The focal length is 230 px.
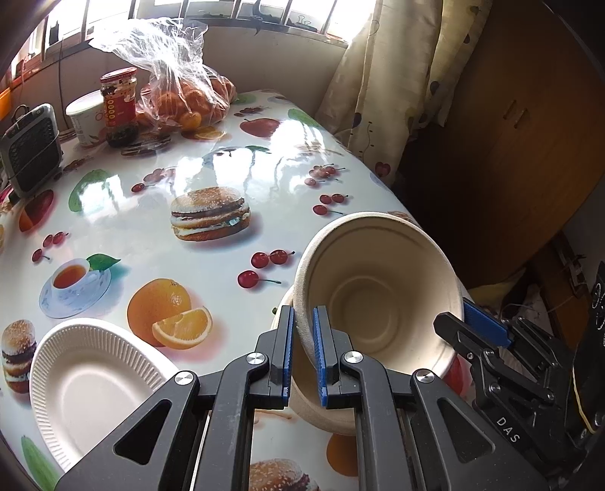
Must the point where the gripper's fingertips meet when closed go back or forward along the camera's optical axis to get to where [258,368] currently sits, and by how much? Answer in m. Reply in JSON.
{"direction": "back", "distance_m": 0.057}

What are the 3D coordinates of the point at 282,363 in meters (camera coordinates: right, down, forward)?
(-0.007, 0.039, 0.076)

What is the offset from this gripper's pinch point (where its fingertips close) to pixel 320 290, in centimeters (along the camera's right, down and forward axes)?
(1.4, -1.0, 2.6)

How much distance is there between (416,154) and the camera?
869 millimetres

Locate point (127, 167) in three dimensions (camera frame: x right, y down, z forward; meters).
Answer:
(-0.255, -0.126, 0.254)

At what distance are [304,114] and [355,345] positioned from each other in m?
0.490

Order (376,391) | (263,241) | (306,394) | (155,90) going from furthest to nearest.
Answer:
(155,90)
(263,241)
(306,394)
(376,391)

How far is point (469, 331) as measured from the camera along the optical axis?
11.6 centimetres

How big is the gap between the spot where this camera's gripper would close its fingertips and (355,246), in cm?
6.5

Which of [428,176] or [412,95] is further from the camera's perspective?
[428,176]

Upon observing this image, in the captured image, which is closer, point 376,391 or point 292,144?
point 376,391

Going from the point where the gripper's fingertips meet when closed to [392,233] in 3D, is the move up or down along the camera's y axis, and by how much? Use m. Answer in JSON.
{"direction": "up", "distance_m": 0.050}

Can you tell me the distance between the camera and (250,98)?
47.6 cm

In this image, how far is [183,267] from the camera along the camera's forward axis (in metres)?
0.204

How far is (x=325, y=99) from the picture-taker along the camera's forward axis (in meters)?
0.642

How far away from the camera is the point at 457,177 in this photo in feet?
2.466

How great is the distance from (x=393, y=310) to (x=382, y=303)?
0.011 metres

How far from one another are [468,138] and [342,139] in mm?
539

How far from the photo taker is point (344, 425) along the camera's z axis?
4.27 inches

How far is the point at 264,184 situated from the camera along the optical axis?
0.302 metres

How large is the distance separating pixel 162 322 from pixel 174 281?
0.136 ft

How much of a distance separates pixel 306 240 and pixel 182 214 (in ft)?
0.484

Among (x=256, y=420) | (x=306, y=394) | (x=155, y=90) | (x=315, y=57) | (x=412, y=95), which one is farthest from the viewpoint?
(x=315, y=57)

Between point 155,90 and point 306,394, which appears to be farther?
point 155,90

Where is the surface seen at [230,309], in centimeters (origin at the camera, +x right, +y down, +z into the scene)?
(-6.3, 5.0, 19.6)

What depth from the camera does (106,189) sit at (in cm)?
22.4

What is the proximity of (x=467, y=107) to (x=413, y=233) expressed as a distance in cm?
92.4
